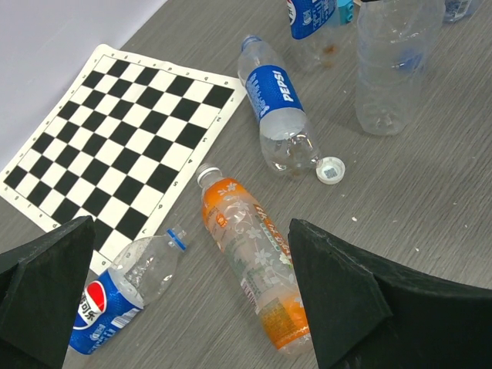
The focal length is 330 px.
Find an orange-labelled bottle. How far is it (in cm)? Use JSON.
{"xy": [252, 243], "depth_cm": 31.4}
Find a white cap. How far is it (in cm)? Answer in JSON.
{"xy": [331, 166], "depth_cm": 38.2}
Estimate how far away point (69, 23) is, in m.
0.574
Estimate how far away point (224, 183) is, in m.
0.356
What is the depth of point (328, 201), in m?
0.369
